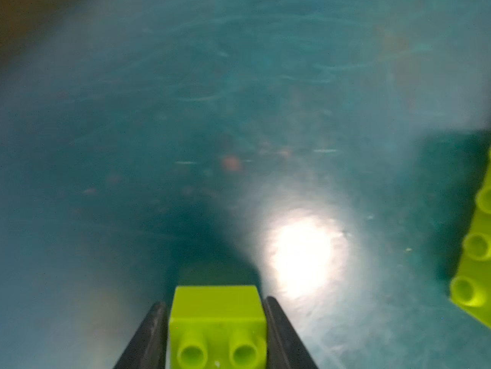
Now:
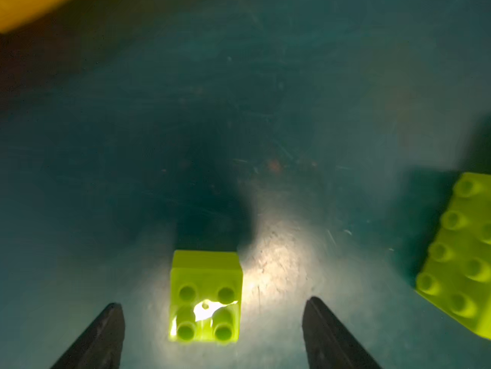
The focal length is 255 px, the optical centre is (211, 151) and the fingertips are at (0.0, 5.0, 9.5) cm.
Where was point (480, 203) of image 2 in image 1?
out of view
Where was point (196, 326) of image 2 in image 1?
out of view
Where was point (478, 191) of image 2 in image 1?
out of view
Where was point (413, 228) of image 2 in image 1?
[436, 215]
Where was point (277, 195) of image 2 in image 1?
[240, 201]
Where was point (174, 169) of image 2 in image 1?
[102, 188]
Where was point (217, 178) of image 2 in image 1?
[157, 190]
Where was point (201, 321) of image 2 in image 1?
out of view
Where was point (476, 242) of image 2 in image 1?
out of view
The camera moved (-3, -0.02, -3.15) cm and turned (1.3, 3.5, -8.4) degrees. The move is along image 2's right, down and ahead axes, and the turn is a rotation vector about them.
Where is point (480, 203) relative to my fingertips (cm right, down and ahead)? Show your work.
In image 1: out of view, so can't triangulate
Estimated depth: about 11.9 cm
Right of the camera = (x - centre x) * depth / focal length = (480 - 211) * 11.9 / 255 = 12.6 cm
Down from the camera = (y - centre y) * depth / focal length = (203 - 151) * 11.9 / 255 = 2.4 cm
From the fingertips = (right, down, depth) - fingertips = (12.6, 2.4, 11.9) - (0.0, 5.0, 9.5) = (12.6, -2.6, 2.4) cm
Between the fingers? no
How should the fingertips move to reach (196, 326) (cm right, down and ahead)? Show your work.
In image 1: out of view, so can't triangulate
Estimated depth: about 10.2 cm
Right of the camera: about -0.6 cm
Down from the camera: about 6.5 cm
From the fingertips = (right, down, depth) - fingertips = (-0.6, 6.5, 10.2) - (0.0, 5.0, 9.5) = (-0.6, 1.5, 0.7) cm
Between the fingers? maybe
